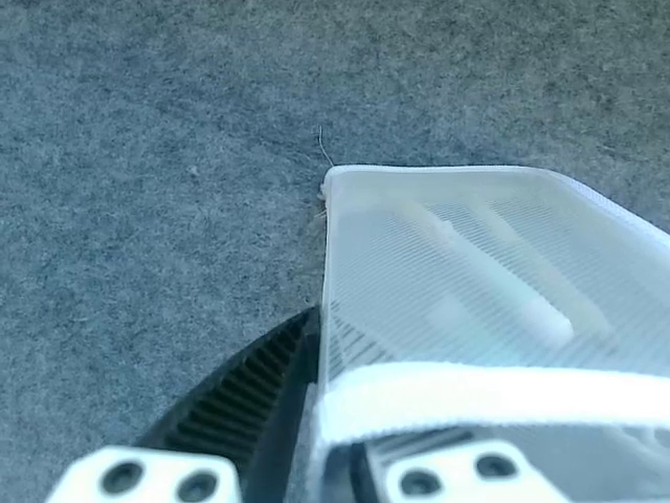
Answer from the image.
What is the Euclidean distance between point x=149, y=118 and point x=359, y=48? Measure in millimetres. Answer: 134
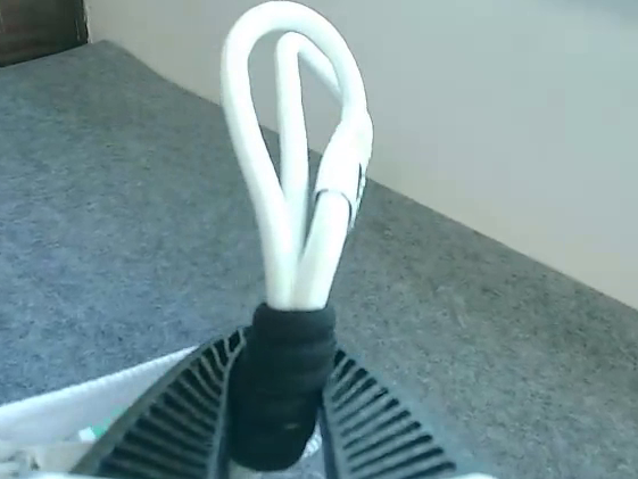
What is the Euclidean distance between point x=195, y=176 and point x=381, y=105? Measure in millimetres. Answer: 218
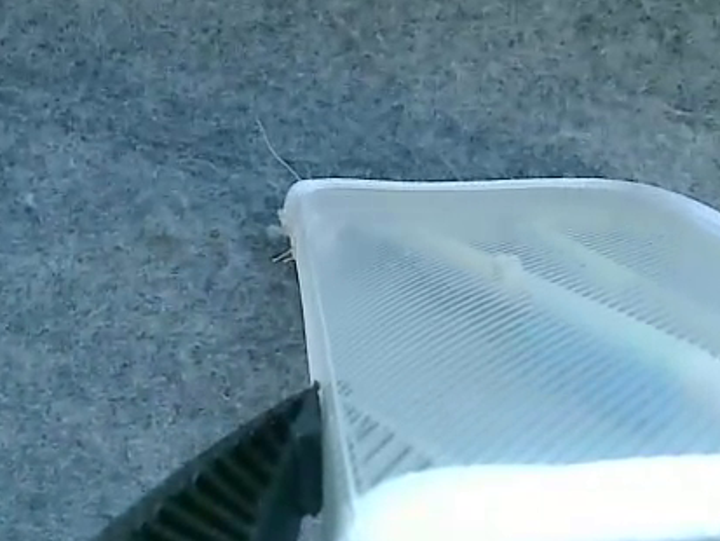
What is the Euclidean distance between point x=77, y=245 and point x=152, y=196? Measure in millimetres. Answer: 33
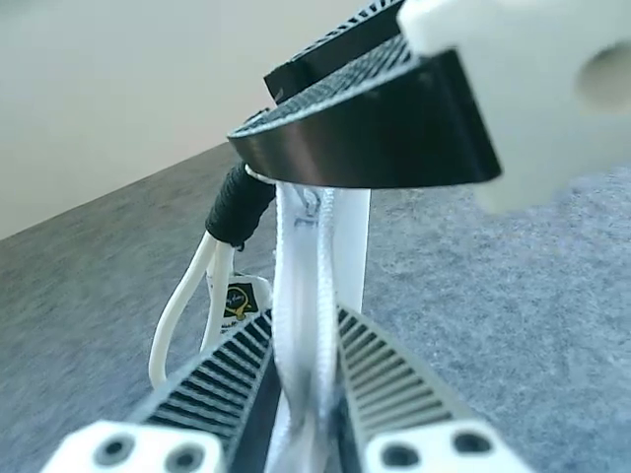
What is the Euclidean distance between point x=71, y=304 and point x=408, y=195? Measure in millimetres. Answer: 326
